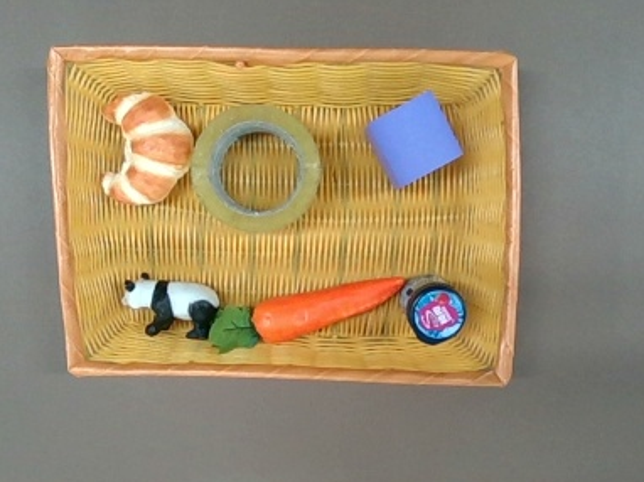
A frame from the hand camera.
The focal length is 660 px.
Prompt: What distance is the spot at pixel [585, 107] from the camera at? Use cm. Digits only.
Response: 61.4

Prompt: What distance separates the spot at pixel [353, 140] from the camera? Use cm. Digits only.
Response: 61.6

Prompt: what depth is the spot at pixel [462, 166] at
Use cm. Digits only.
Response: 60.5

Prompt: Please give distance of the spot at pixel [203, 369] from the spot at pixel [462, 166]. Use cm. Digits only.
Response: 29.8

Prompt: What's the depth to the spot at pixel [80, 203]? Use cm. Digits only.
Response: 58.7

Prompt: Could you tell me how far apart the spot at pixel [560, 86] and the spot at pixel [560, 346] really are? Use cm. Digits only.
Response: 24.3

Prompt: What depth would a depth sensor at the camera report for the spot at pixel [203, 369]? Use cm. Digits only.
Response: 56.9

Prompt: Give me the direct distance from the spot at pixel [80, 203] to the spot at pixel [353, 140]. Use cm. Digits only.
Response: 25.4

